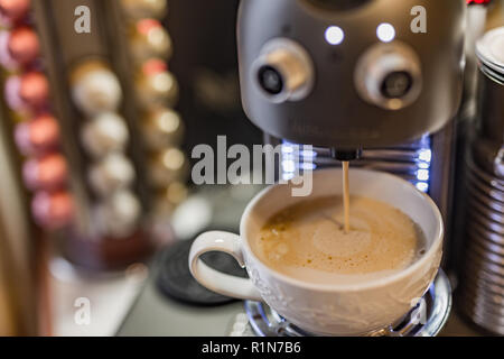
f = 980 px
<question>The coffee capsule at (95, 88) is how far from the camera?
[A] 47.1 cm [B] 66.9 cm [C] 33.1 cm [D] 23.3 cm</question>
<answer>B</answer>
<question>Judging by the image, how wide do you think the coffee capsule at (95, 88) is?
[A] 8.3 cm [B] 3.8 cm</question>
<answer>B</answer>
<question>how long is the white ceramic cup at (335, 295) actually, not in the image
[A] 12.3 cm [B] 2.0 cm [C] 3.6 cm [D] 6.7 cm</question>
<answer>A</answer>
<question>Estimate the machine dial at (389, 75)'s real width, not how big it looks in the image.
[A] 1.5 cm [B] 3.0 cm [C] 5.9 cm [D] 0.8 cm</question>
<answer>B</answer>
